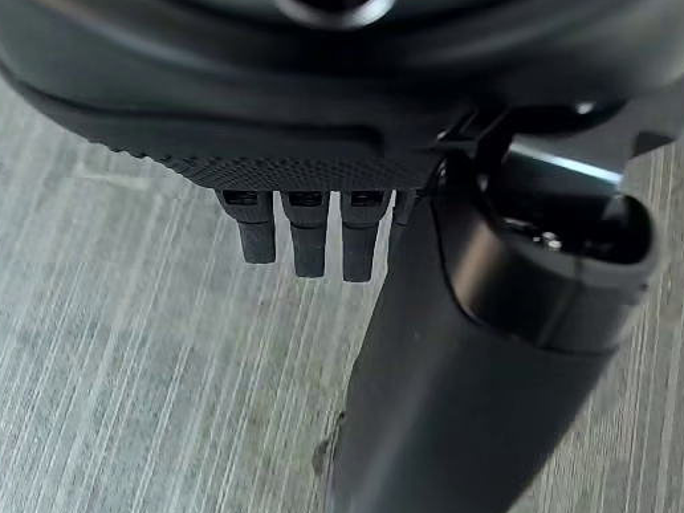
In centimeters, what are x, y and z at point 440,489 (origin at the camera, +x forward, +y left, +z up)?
(7.3, -1.8, -4.2)

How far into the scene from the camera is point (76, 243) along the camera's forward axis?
0.482m

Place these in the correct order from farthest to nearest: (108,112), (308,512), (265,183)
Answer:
(308,512)
(265,183)
(108,112)

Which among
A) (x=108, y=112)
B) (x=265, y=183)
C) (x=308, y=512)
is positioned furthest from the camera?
(x=308, y=512)

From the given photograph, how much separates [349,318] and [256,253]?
343mm

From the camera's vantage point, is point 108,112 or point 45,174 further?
point 45,174

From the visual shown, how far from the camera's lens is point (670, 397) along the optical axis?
55.1 cm

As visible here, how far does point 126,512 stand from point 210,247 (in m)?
0.305

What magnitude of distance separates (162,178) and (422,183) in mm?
500

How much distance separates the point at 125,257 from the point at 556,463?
0.610 metres

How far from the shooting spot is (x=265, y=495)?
17.94 inches

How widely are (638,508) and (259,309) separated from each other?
0.560 meters

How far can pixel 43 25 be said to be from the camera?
4.7 cm

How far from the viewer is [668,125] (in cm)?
5.8

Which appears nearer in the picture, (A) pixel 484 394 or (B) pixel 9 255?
(A) pixel 484 394

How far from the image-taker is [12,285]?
1.528 feet

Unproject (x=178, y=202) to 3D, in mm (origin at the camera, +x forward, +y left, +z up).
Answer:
(503, 205, 67)

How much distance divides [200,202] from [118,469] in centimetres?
31.8

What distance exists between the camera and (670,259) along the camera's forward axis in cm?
58.5

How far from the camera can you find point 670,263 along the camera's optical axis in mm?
584

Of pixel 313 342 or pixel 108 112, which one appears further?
pixel 313 342

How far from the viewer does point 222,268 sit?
494mm

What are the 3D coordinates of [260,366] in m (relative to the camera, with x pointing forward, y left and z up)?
(0.478, 0.097, -0.132)
